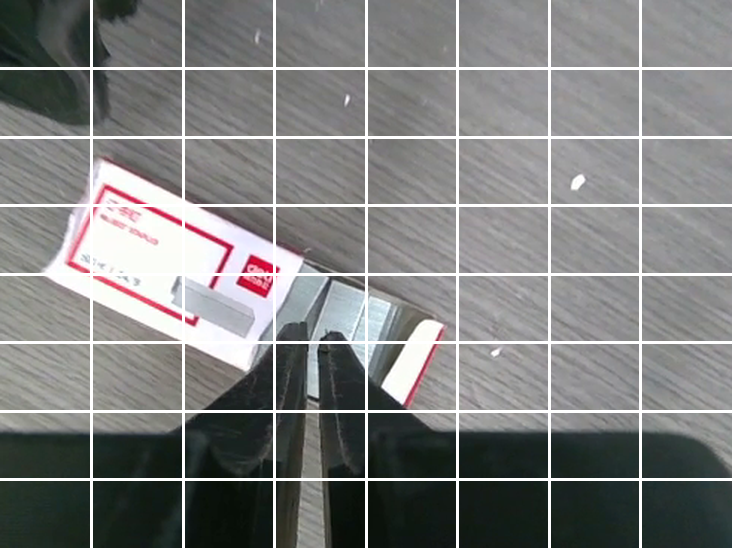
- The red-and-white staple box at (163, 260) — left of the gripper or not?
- Yes
